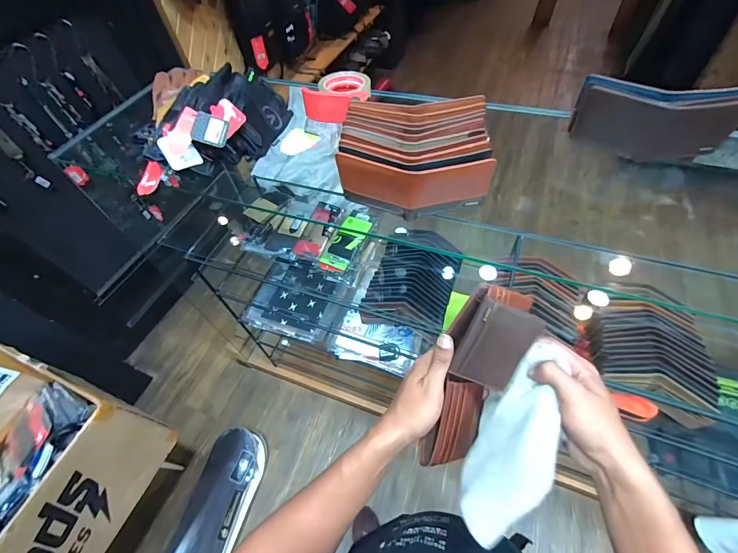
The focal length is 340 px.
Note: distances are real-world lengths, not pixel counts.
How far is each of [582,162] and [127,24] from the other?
2.418 metres

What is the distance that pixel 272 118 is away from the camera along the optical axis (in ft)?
2.140

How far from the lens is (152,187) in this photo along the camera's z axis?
0.590 m

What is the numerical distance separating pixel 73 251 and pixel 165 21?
36.99 inches

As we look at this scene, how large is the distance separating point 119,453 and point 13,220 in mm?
799

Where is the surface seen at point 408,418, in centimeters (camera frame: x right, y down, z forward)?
(4.3, 15.3, 36.5)

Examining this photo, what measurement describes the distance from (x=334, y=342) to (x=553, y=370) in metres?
0.772

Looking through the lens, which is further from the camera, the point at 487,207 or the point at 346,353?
the point at 487,207

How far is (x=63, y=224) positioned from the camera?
3.847ft

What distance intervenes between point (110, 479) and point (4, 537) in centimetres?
20.2

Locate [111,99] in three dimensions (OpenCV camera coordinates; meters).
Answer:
(-0.906, -0.624, 1.192)

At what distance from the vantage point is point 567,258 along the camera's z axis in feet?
5.709

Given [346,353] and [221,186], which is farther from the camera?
[221,186]

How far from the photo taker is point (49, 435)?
2.890 ft

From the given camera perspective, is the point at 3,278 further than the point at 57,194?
No

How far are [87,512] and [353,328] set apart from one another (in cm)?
78.3

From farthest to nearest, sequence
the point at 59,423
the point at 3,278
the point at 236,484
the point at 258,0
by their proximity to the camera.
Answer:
1. the point at 258,0
2. the point at 236,484
3. the point at 3,278
4. the point at 59,423

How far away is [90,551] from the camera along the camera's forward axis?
0.844 metres

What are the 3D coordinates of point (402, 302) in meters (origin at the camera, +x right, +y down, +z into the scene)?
(0.086, 0.068, 0.866)

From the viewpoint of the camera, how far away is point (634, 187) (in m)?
1.912

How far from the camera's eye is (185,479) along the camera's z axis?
4.422 ft

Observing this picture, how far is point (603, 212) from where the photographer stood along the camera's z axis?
6.689 feet

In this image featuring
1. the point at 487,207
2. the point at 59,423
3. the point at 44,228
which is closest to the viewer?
the point at 59,423
